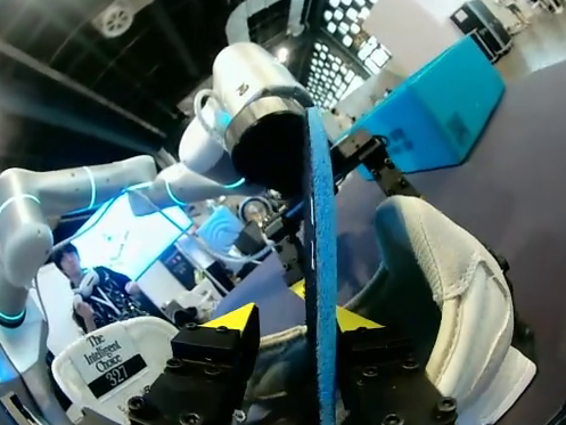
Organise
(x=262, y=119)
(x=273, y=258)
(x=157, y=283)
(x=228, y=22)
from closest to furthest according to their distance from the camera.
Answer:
(x=262, y=119), (x=273, y=258), (x=157, y=283), (x=228, y=22)

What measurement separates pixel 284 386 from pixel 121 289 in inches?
67.57

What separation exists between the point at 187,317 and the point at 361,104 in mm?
6474

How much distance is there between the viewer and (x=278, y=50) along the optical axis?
19.385ft

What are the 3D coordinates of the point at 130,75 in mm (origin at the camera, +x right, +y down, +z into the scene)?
(-3376, -2997, 3841)

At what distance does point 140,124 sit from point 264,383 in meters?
6.898

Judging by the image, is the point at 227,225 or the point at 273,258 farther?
the point at 227,225

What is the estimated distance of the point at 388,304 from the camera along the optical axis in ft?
0.361

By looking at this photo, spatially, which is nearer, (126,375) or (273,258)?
(126,375)

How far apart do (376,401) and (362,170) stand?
24.12 inches

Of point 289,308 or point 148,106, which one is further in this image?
point 148,106

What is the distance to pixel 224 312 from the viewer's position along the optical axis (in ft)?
2.164

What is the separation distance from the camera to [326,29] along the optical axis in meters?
5.352

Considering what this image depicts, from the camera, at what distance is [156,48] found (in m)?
3.706

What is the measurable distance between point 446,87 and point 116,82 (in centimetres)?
579.4

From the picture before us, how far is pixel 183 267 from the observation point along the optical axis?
4.326 metres

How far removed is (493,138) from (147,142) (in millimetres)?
6874

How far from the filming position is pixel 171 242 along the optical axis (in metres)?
1.707

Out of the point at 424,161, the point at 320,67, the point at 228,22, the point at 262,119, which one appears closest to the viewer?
the point at 262,119

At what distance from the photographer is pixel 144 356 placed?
9.0cm

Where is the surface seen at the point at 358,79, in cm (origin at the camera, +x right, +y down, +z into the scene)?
(208.8, -380.6, 582.7)

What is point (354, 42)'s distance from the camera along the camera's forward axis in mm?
5106

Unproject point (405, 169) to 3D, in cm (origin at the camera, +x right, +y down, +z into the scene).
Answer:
(24.1, -8.7, 42.4)
